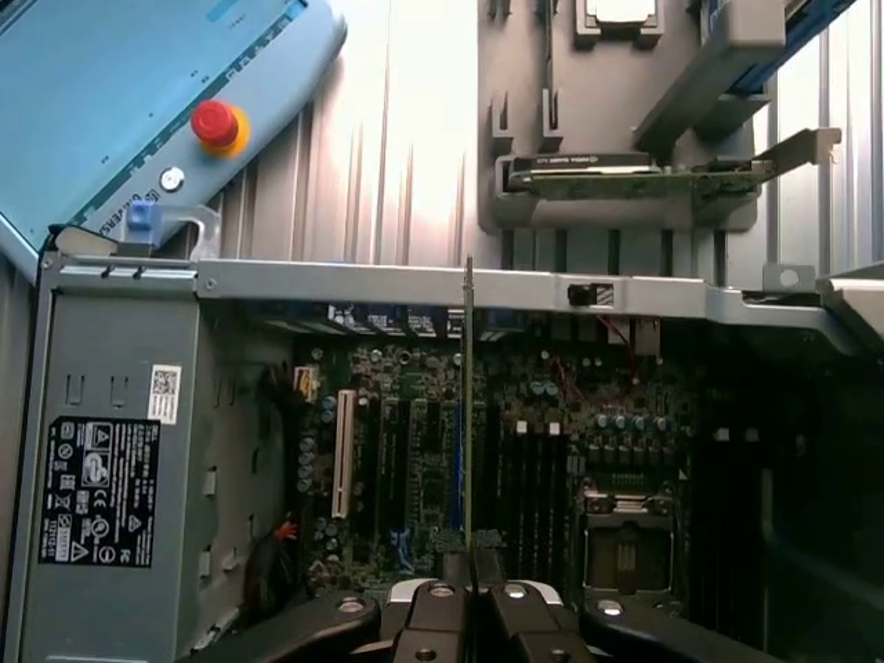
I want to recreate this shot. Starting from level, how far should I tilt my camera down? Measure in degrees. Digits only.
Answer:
82
